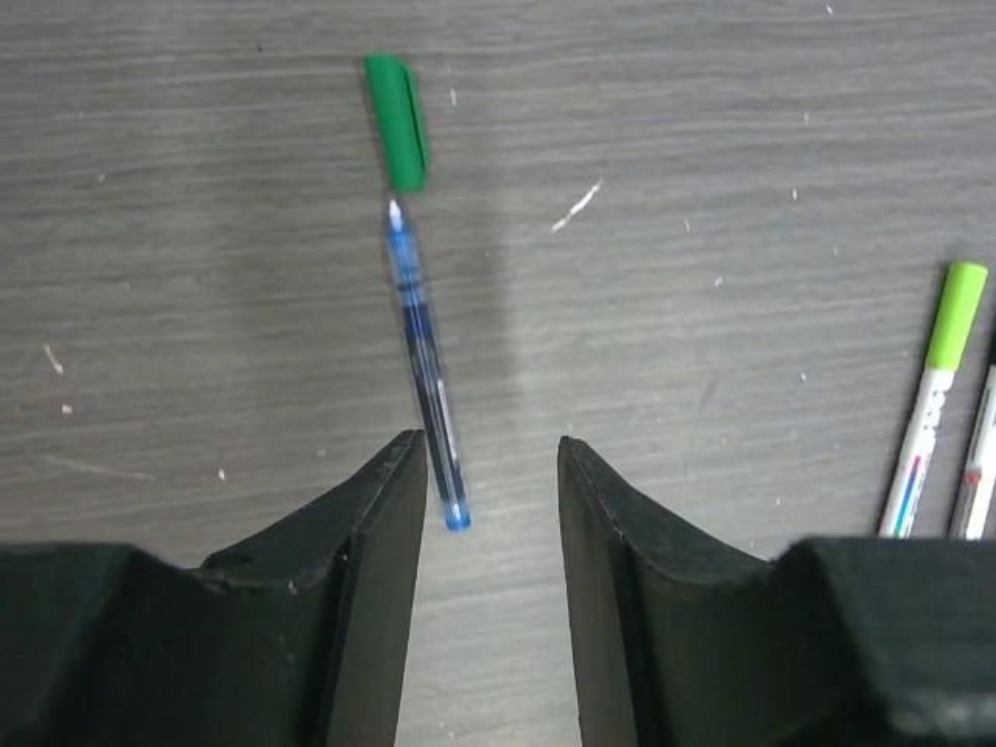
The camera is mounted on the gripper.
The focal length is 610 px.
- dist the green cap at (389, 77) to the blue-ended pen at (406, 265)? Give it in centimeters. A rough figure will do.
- 6 cm
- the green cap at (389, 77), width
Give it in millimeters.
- 15 mm
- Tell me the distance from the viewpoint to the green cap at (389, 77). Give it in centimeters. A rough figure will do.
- 19 cm
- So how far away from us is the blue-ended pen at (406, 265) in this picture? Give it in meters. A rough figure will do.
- 0.21 m
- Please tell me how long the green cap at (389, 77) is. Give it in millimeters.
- 41 mm
